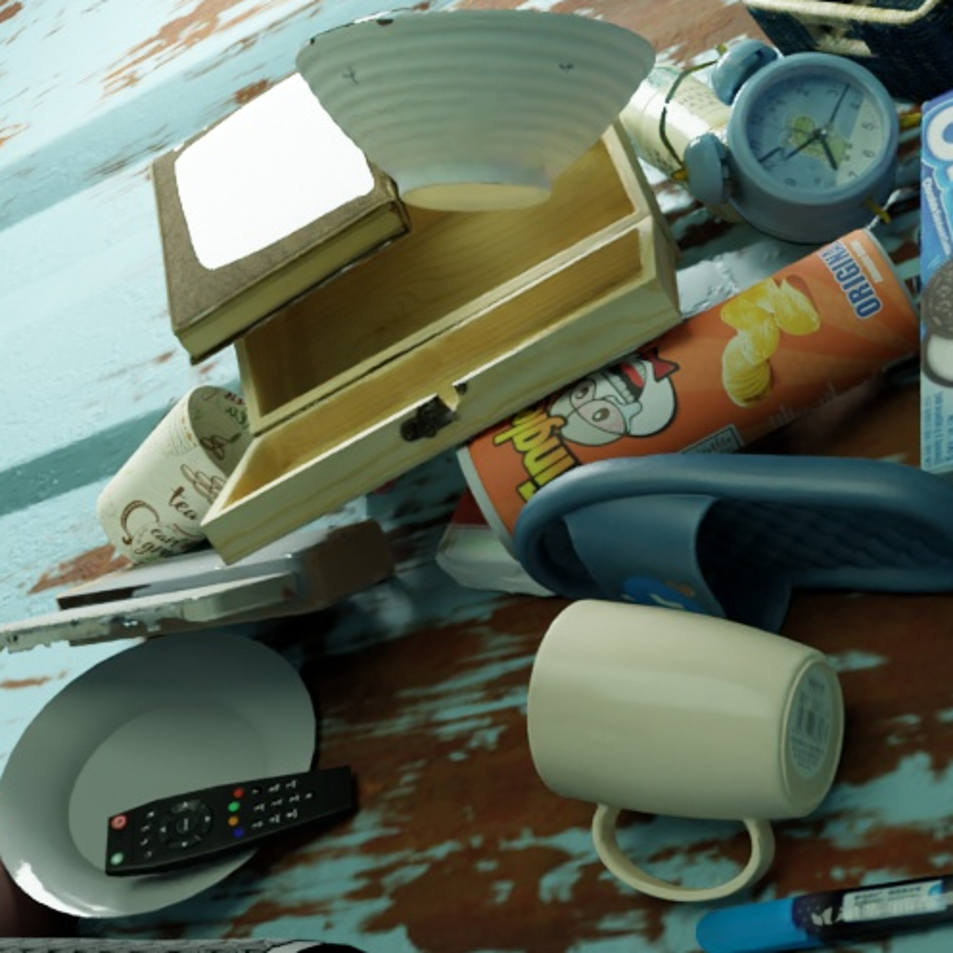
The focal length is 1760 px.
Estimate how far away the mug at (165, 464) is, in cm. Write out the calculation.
Opposite edges: (243, 403), (116, 553)
True span ≈ 12.2 cm
Apparent span = √((243 − 116)² + (553 − 403)²) = 197 px
Distance from the camera = focal length × true span ÷ apparent span = 1760 × 12.2 ÷ 197 = 109.0 cm
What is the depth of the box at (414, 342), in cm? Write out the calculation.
Opposite edges: (208, 515), (675, 257)
True span ≈ 27.8 cm
Apparent span = √((675 − 208)² + (515 − 257)²) = 534 px
Distance from the camera = focal length × true span ÷ apparent span = 1760 × 27.8 ÷ 534 = 91.6 cm
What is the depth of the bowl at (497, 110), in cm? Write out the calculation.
Opposite edges: (295, 62), (655, 62)
True span ≈ 17.6 cm
Apparent span = 655 − 295 = 360 px
Distance from the camera = focal length × true span ÷ apparent span = 1760 × 17.6 ÷ 360 = 86.0 cm
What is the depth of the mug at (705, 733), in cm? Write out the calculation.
Opposite edges: (528, 747), (843, 747)
True span ≈ 12.4 cm
Apparent span = 843 − 528 = 315 px
Distance from the camera = focal length × true span ÷ apparent span = 1760 × 12.4 ÷ 315 = 69.3 cm
